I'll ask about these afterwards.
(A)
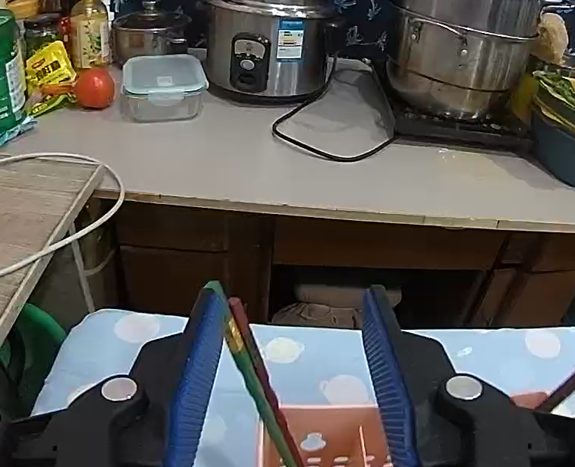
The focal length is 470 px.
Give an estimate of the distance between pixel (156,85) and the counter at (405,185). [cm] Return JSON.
{"answer_cm": 45}

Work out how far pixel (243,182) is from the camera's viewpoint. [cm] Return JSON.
{"answer_cm": 66}

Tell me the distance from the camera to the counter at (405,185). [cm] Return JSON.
{"answer_cm": 69}

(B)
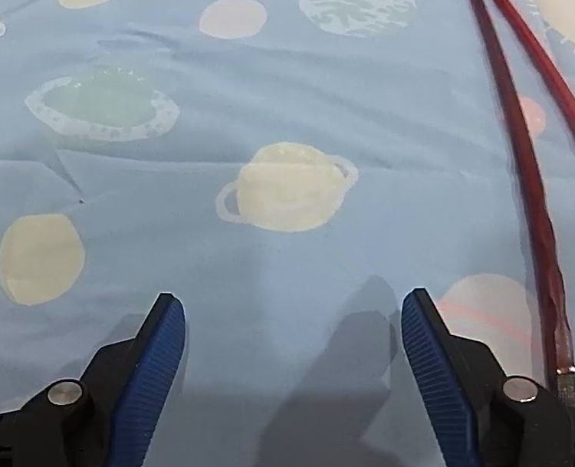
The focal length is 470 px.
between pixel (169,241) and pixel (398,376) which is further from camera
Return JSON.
{"answer": "pixel (169,241)"}

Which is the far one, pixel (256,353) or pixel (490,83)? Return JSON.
{"answer": "pixel (490,83)"}

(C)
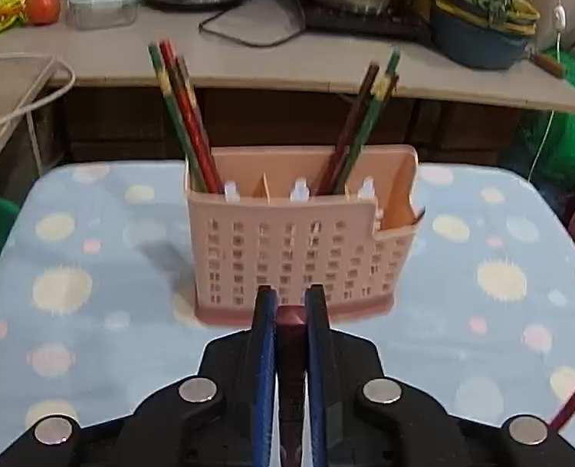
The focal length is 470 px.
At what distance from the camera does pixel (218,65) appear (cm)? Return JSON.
{"answer_cm": 73}

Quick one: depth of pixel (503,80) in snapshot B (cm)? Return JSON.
{"answer_cm": 17}

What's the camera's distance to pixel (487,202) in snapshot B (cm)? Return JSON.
{"answer_cm": 15}

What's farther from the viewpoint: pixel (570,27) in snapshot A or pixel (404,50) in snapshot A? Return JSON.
{"answer": "pixel (570,27) in snapshot A"}

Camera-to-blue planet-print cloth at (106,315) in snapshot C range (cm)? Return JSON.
{"answer_cm": 41}

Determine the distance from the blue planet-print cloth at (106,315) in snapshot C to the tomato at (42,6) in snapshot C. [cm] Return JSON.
{"answer_cm": 73}

